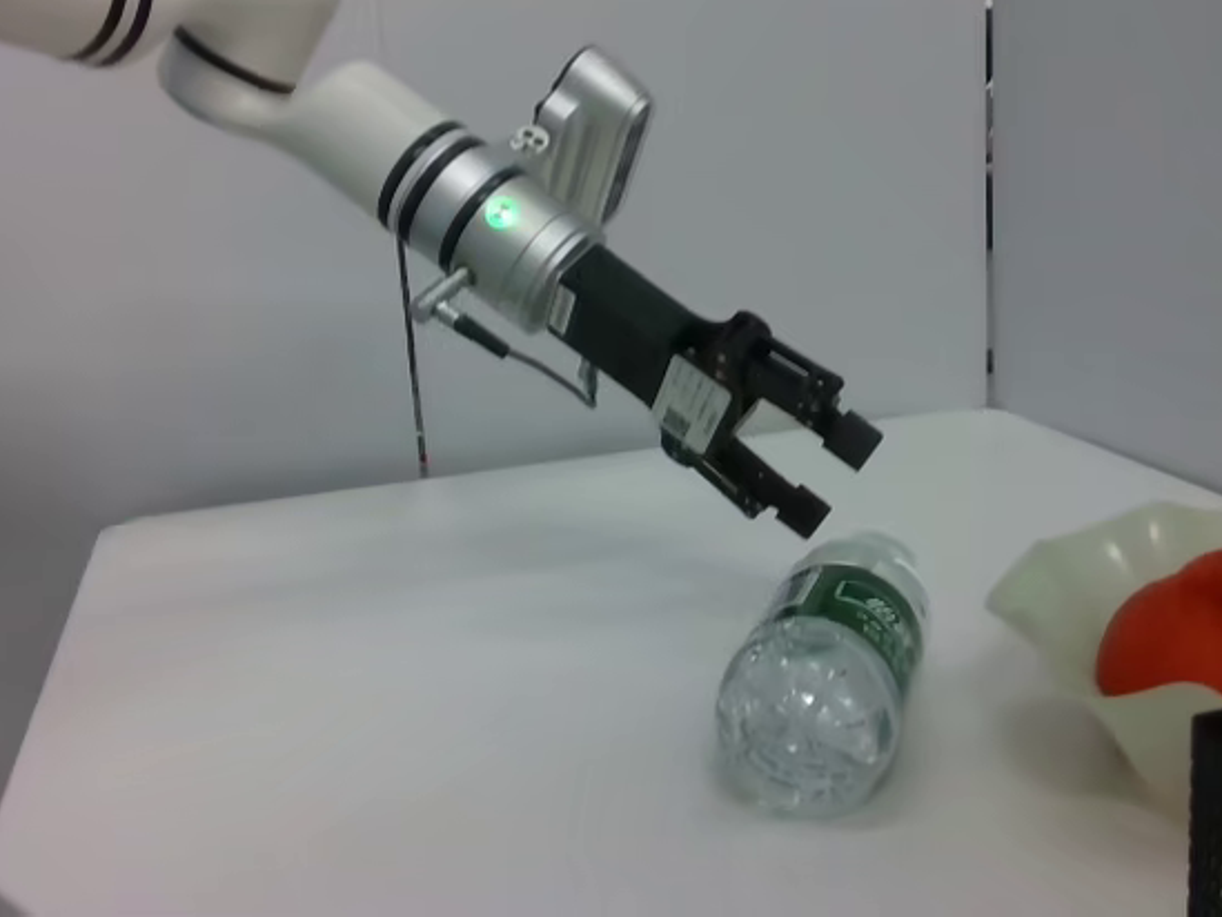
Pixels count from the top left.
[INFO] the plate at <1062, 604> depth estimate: 487 millimetres
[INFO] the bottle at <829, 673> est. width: 59 millimetres
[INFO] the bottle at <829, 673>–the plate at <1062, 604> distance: 107 millimetres
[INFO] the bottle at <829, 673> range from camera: 430 millimetres
